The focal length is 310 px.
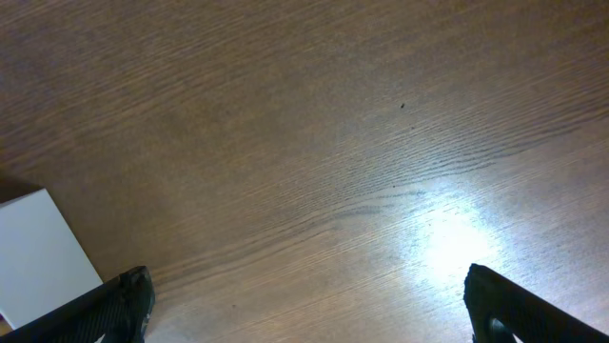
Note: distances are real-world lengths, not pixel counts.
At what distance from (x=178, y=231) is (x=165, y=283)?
2.41 inches

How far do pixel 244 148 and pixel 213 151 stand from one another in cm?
2.8

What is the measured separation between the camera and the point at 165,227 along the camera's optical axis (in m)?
0.301

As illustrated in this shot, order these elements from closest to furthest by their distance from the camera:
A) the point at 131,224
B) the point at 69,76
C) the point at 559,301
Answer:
the point at 69,76
the point at 131,224
the point at 559,301

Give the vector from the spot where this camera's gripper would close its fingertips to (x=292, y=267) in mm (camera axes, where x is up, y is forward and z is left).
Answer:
(-66, 228, 9)

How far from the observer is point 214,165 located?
0.289 meters

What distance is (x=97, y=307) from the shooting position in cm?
7.0

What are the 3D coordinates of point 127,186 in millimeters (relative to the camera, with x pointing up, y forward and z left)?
(-15, 288, 163)

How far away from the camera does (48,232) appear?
0.883 feet

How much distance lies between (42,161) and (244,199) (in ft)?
0.603

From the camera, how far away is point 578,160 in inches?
12.46

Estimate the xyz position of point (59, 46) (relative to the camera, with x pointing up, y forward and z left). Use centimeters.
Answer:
(10.3, 25.4, 20.1)

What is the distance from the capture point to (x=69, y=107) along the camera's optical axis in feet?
0.875

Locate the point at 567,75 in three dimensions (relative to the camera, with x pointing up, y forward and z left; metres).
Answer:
(0.090, 0.293, -0.255)

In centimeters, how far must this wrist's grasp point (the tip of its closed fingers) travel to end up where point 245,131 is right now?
20.8

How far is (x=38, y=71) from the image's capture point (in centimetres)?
25.8

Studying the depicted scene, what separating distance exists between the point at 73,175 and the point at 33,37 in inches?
4.65

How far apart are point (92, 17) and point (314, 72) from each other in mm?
188

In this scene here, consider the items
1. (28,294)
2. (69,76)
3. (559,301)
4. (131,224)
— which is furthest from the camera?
(559,301)

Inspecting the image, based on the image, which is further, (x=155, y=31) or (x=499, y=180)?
(x=499, y=180)

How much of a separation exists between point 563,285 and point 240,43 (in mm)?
441

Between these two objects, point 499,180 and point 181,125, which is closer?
point 181,125

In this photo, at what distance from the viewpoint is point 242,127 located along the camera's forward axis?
0.282 meters

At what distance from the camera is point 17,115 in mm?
265

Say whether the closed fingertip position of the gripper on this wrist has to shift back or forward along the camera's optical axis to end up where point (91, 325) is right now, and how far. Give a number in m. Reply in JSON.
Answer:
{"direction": "back", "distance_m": 0.026}

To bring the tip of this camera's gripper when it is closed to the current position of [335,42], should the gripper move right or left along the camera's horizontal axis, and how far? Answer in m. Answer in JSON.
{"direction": "right", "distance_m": 0.030}

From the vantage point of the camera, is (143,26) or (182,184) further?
(182,184)
